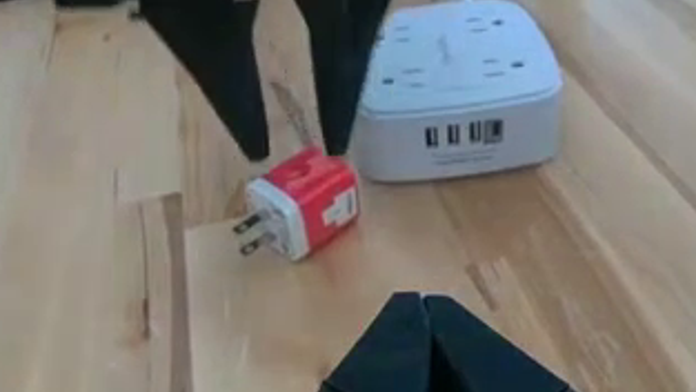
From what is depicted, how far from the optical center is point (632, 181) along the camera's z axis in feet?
1.152

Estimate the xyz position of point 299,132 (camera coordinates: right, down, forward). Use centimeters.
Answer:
(-2.7, -3.5, 40.5)

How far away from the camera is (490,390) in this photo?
0.074 meters

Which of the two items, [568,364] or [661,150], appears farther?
[661,150]

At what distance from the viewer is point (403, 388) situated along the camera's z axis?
7.3 cm

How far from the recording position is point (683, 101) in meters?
0.387

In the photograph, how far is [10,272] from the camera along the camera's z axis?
0.349 m

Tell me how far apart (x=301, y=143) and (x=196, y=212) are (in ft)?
0.238

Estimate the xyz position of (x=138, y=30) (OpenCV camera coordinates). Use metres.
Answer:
(-0.151, -0.120, 0.525)

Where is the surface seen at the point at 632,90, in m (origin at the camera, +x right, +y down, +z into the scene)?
(0.160, -0.059, 0.400)

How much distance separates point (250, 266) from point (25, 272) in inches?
4.35

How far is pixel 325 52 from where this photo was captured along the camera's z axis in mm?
287

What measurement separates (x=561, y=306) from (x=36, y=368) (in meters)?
0.225

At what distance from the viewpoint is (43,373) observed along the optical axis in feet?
1.002

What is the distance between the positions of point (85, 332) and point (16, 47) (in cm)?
29.3

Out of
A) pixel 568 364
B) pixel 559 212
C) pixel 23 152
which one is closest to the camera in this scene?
pixel 568 364

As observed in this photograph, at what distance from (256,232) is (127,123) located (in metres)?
0.133

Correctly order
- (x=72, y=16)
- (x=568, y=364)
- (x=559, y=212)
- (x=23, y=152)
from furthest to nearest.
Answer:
(x=72, y=16)
(x=23, y=152)
(x=559, y=212)
(x=568, y=364)

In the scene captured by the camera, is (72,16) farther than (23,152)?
Yes

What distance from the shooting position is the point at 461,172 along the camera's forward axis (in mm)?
362

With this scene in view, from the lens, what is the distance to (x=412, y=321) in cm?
9.3

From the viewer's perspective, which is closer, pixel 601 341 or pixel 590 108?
pixel 601 341
